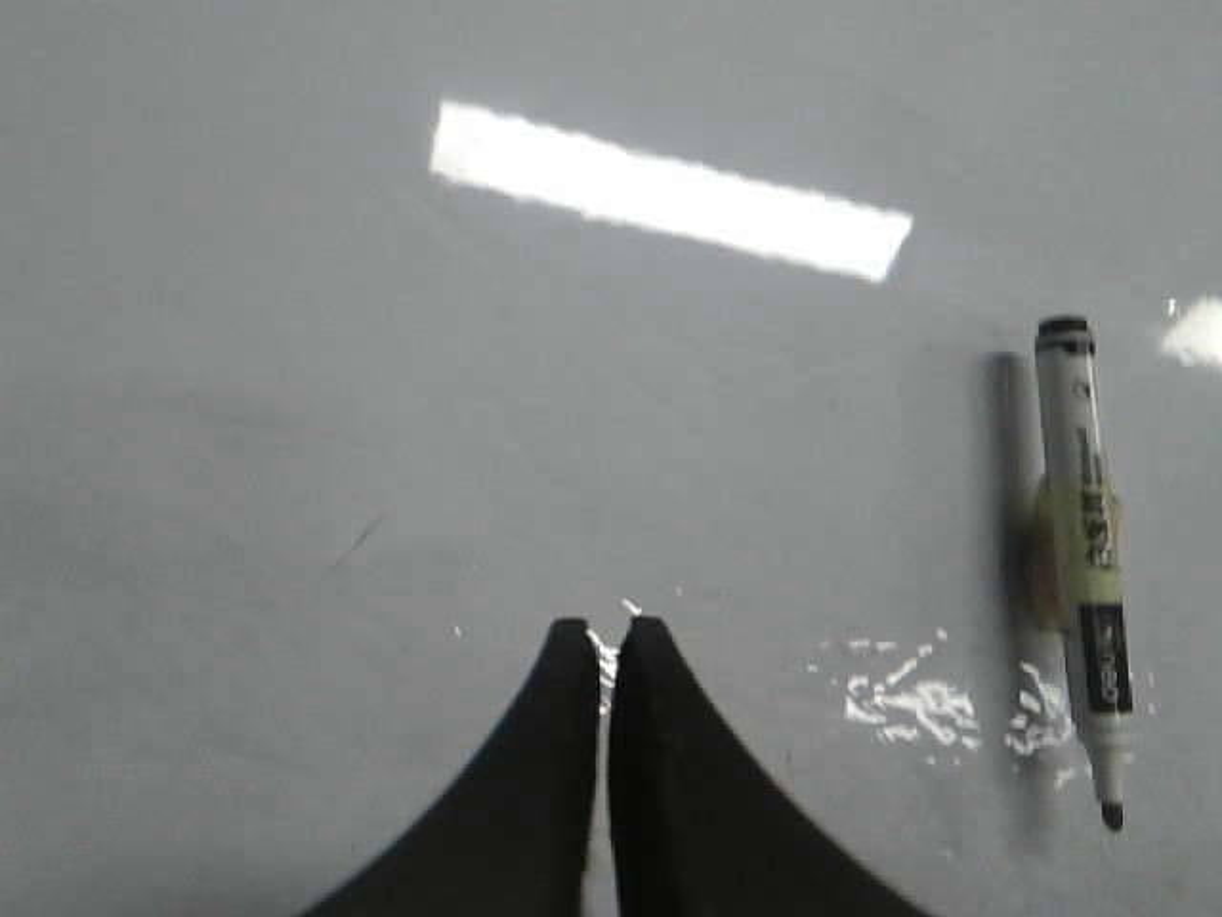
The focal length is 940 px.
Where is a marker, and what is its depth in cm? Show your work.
Location: (1079, 488)
Edge pixels: (1064, 317), (1114, 830)
Size in the image = √((1114 − 1064)² + (830 − 317)²) = 515 px
Real size ≈ 14.5 cm
Distance from the camera = focal length × real size / size in the image = 940 × 14.5 / 515 = 26.5 cm
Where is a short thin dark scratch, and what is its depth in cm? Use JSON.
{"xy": [375, 524], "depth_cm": 22.0}
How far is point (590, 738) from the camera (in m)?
0.087
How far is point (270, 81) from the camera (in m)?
0.226
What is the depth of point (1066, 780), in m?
0.273
